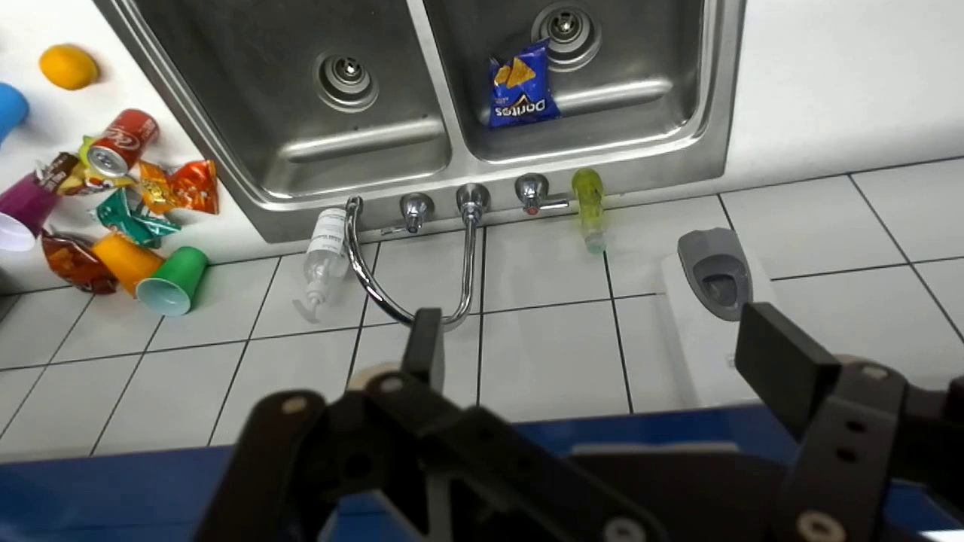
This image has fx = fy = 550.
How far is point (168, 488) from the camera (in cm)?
37.0
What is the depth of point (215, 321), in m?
0.976
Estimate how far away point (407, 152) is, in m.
0.952
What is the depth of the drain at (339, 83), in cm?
91.7
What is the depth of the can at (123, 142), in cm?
82.5
